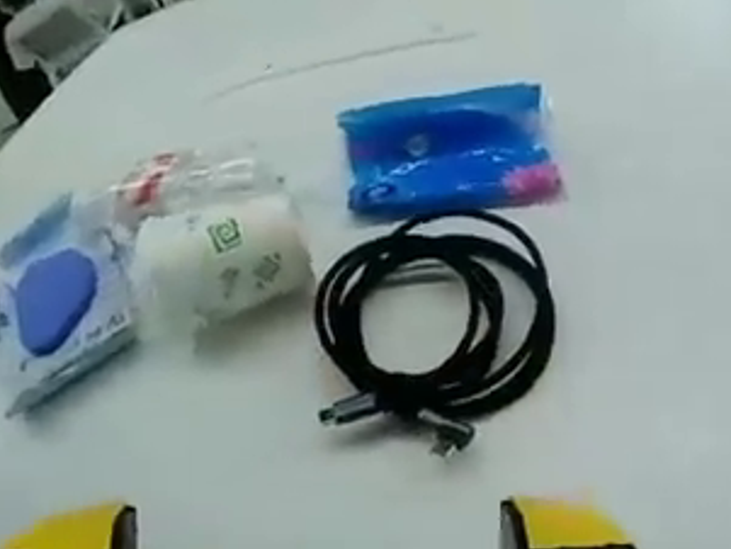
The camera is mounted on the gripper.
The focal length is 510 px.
With the camera turning leftward, would whatever is at the centre of the current view leave the shot later or earlier than the white roll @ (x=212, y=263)?

Earlier.

A lid slides in horizontally and hides the blue tissue pack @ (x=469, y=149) only after hiding the white roll. From which side of the image does it enter: left or right?

Left.

